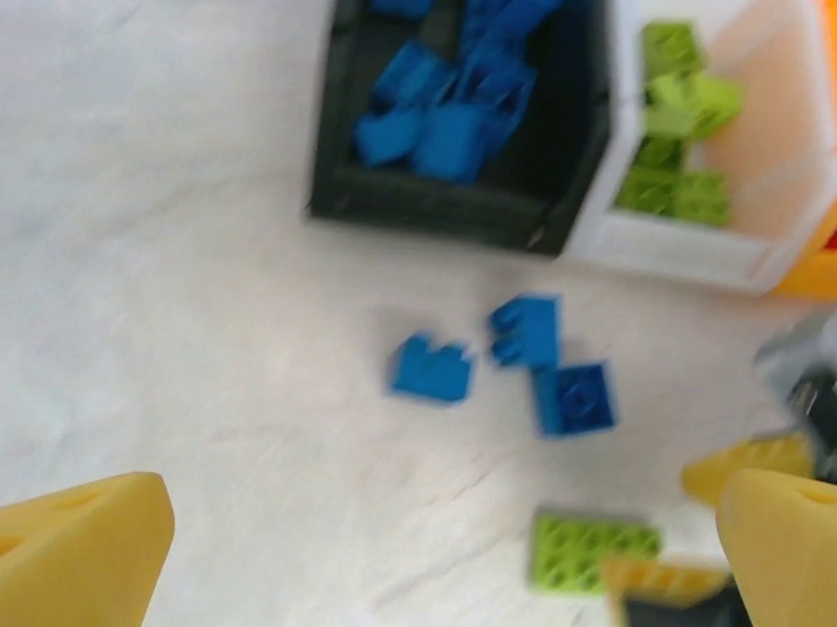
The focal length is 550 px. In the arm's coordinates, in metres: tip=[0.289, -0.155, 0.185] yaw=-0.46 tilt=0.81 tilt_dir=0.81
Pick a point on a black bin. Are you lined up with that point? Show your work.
Black bin: at (447, 215)
Going straight down, the gripper lands at: (335, 481)
Gap right in the image ≈ 0.039 m
Gap up in the image ≈ 0.112 m
Image right, in the arm's axes = (cos(yaw), sin(yaw)) = (cos(-0.46), sin(-0.46)) = (0.896, -0.444)
Image up, in the arm's axes = (-sin(yaw), cos(yaw)) = (0.444, 0.896)
Move = gap right × image right + gap up × image up = 0.039 × (0.896, -0.444) + 0.112 × (0.444, 0.896) = (0.085, 0.083) m
Target = tip + move = (0.289, -0.155) + (0.085, 0.083) = (0.374, -0.072) m
Length of the move = √(0.085² + 0.083²) = 0.119 m
Lined up (within 0.02 m)? 0.119 ≥ 0.02, so no
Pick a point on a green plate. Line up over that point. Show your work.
Green plate: at (590, 550)
Going straight down, the gripper lands at: (335, 481)
Gap right in the image ≈ 0.115 m
Gap up in the image ≈ -0.031 m
Image right, in the arm's axes = (cos(yaw), sin(yaw)) = (cos(-0.46), sin(-0.46)) = (0.896, -0.444)
Image up, in the arm's axes = (-sin(yaw), cos(yaw)) = (0.444, 0.896)
Move = gap right × image right + gap up × image up = 0.115 × (0.896, -0.444) + (-0.031) × (0.444, 0.896) = (0.089, -0.079) m
Target = tip + move = (0.289, -0.155) + (0.089, -0.079) = (0.378, -0.234) m
Length of the move = √(0.089² + (-0.079)²) = 0.119 m
Already lined up (within 0.02 m)? 0.119 ≥ 0.02, so no
